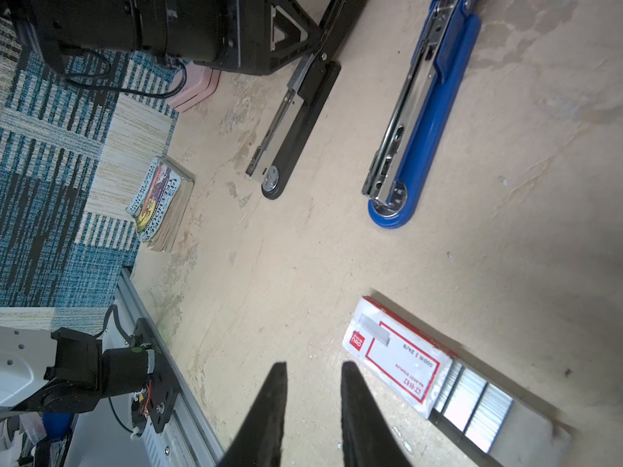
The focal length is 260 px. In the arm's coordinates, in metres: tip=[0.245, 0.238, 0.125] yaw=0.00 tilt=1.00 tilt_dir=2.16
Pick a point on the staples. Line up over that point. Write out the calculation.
Staples: pixel (470, 398)
Going straight down, the gripper lands at: (413, 354)
Error right in the image ≈ 0.027 m
Error up in the image ≈ -0.021 m
Image right, in the arm's axes = (cos(yaw), sin(yaw)) = (cos(0.00), sin(0.00)) = (1.000, 0.000)
Image up, in the arm's axes = (-sin(yaw), cos(yaw)) = (0.000, 1.000)
Move = error right × image right + error up × image up = 0.027 × (1.000, 0.000) + (-0.021) × (0.000, 1.000) = (0.027, -0.021) m
New position = tip + move = (0.245, 0.238) + (0.027, -0.021) = (0.272, 0.217) m
Length of the move = √(0.027² + (-0.021)²) = 0.034 m
Lined up before moving (within 0.02 m)? 0.034 ≥ 0.02, so no
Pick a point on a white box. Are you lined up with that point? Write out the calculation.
White box: pixel (395, 357)
Going straight down, the gripper lands at: (413, 354)
Error right in the image ≈ -0.013 m
Error up in the image ≈ -0.003 m
Image right, in the arm's axes = (cos(yaw), sin(yaw)) = (cos(0.00), sin(0.00)) = (1.000, 0.000)
Image up, in the arm's axes = (-sin(yaw), cos(yaw)) = (0.000, 1.000)
Move = error right × image right + error up × image up = -0.013 × (1.000, 0.000) + (-0.003) × (0.000, 1.000) = (-0.013, -0.003) m
New position = tip + move = (0.245, 0.238) + (-0.013, -0.003) = (0.232, 0.235) m
Length of the move = √((-0.013)² + (-0.003)²) = 0.013 m
Lined up (within 0.02 m)? 0.013 < 0.02, so yes
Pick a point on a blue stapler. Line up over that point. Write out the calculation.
Blue stapler: pixel (417, 121)
Going straight down, the gripper lands at: (413, 354)
Error right in the image ≈ 0.026 m
Error up in the image ≈ 0.142 m
Image right, in the arm's axes = (cos(yaw), sin(yaw)) = (cos(0.00), sin(0.00)) = (1.000, 0.000)
Image up, in the arm's axes = (-sin(yaw), cos(yaw)) = (0.000, 1.000)
Move = error right × image right + error up × image up = 0.026 × (1.000, 0.000) + 0.142 × (0.000, 1.000) = (0.026, 0.142) m
New position = tip + move = (0.245, 0.238) + (0.026, 0.142) = (0.271, 0.380) m
Length of the move = √(0.026² + 0.142²) = 0.144 m
Lined up before moving (within 0.02 m)? 0.144 ≥ 0.02, so no
